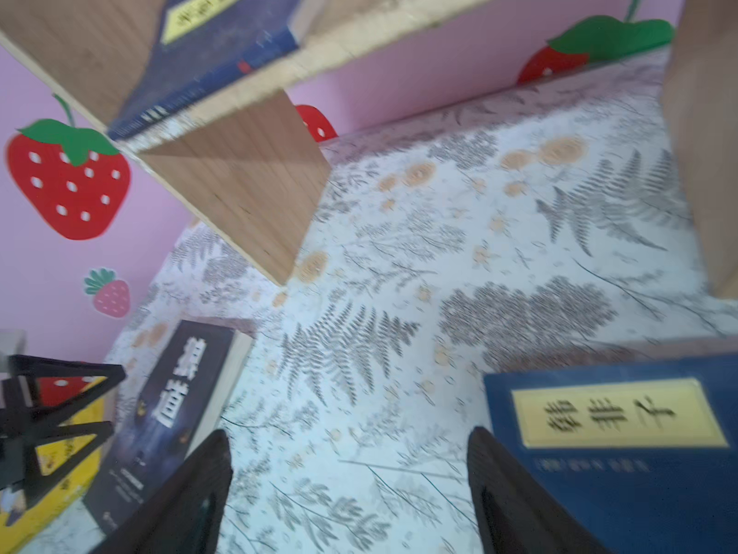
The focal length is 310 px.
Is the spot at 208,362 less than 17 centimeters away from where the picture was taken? No.
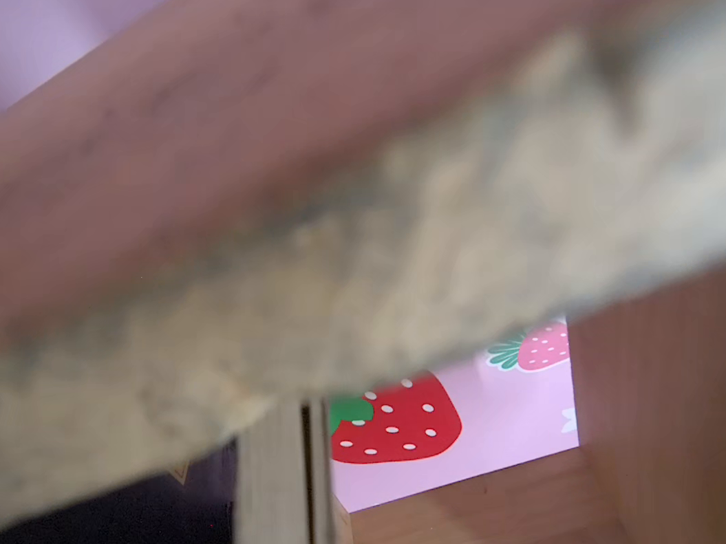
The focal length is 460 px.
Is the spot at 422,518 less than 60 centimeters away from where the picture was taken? Yes.
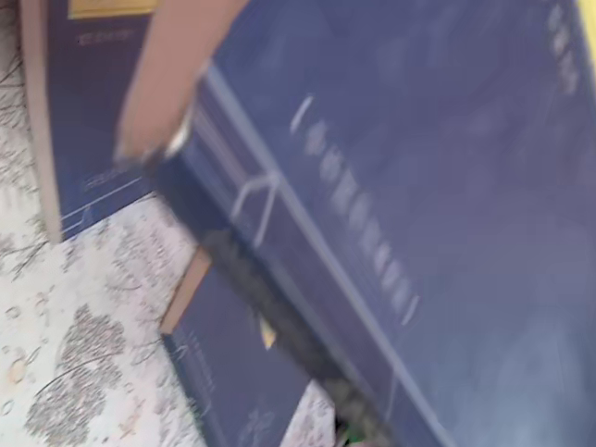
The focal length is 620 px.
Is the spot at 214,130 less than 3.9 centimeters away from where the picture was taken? No.
